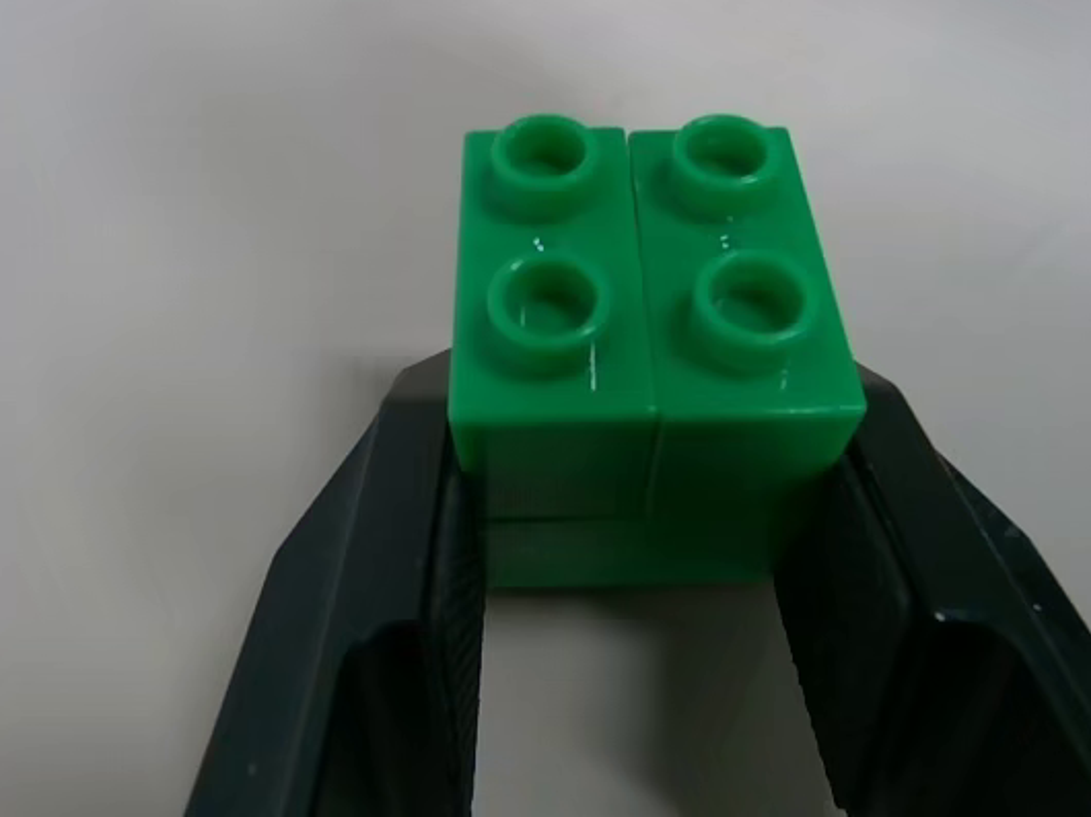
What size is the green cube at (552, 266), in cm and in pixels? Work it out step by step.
Actual span ≈ 3.8 cm
Endpoints: (552, 116), (552, 517)
Span in pixels = 517 - 116 = 401 px
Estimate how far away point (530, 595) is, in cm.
8.7
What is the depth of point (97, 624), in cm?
9.0
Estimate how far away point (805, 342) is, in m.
0.068
